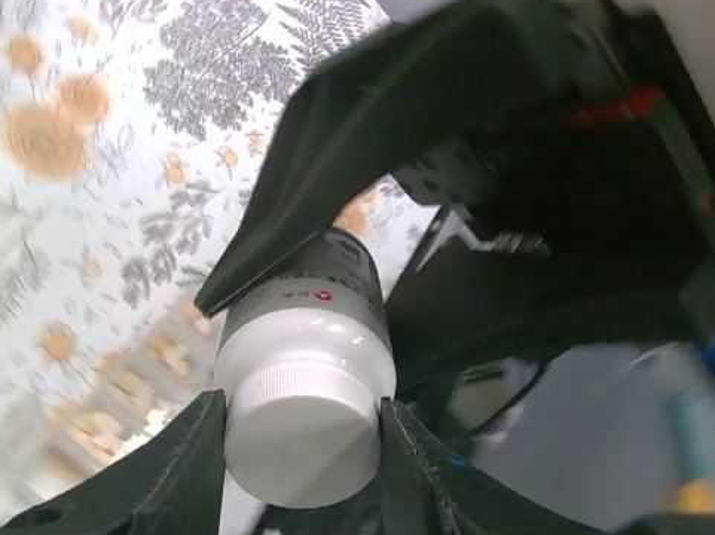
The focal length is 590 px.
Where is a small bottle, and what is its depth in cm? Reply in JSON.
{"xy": [306, 372], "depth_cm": 13.6}
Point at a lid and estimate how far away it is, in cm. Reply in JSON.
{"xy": [302, 433], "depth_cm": 13.6}
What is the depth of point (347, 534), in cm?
38.6
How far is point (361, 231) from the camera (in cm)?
46.3
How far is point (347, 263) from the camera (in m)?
0.176
